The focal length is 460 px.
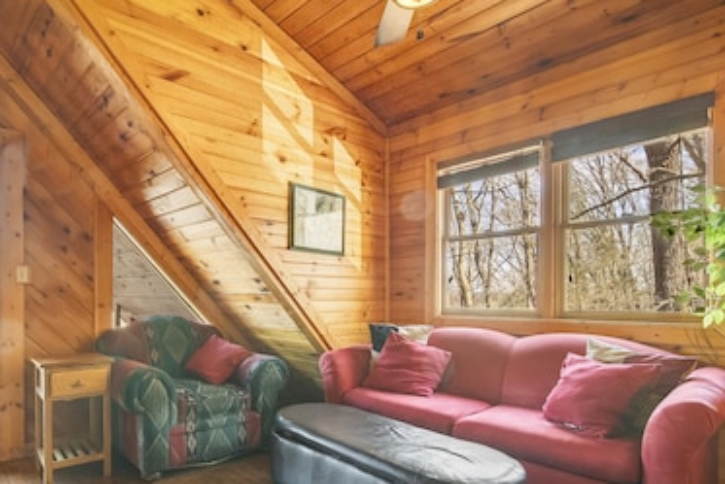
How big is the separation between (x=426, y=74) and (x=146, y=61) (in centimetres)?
187

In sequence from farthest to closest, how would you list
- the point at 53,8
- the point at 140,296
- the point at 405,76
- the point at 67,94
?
the point at 140,296 → the point at 405,76 → the point at 67,94 → the point at 53,8

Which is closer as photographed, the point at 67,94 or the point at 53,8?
the point at 53,8

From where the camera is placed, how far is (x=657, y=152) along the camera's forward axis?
3.10 metres

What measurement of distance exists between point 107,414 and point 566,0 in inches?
133

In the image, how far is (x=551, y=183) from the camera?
3.29 meters

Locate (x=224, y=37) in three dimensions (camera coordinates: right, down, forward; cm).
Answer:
(-83, -115, 267)

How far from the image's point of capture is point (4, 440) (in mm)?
2356

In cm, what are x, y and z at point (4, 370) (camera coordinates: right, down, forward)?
(-229, 81, 243)

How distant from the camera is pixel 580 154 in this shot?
125 inches

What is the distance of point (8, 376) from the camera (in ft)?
8.00

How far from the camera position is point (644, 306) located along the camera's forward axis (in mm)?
3016

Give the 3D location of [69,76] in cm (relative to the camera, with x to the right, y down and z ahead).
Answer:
(-172, -96, 249)

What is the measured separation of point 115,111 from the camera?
2.49 metres

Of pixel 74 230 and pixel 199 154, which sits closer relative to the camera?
pixel 199 154

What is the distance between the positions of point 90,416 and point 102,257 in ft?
3.74

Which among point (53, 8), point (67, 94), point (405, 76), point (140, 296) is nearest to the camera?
point (53, 8)

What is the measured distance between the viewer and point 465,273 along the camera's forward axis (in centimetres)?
364

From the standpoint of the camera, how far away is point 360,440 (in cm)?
186

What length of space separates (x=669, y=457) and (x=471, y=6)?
2371mm

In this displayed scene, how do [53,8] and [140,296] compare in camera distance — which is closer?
[53,8]

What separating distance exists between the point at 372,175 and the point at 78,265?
231cm

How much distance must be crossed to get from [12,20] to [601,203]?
3.61 m
